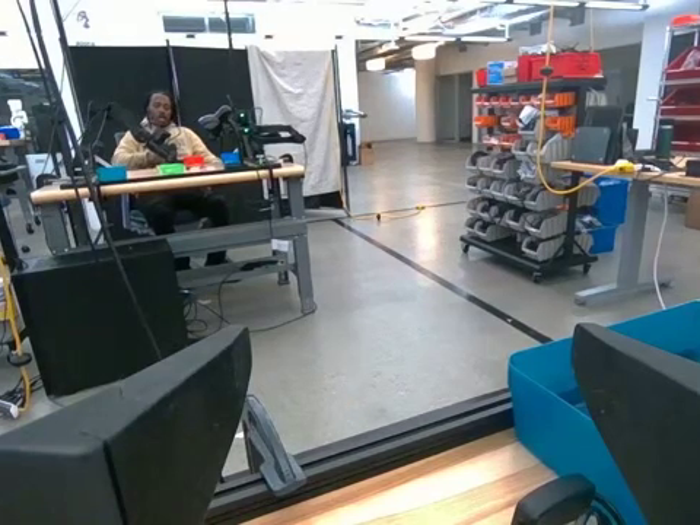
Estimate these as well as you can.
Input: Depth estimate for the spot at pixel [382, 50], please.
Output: about 484 cm
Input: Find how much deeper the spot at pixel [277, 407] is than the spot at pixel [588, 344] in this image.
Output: about 185 cm
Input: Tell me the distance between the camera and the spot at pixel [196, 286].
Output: about 274 cm
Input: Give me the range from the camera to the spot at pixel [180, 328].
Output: about 218 cm
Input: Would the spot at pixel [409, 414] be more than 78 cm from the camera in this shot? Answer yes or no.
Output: yes
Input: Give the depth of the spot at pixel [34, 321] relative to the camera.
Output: about 199 cm
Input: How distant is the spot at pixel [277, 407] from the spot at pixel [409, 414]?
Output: about 54 cm
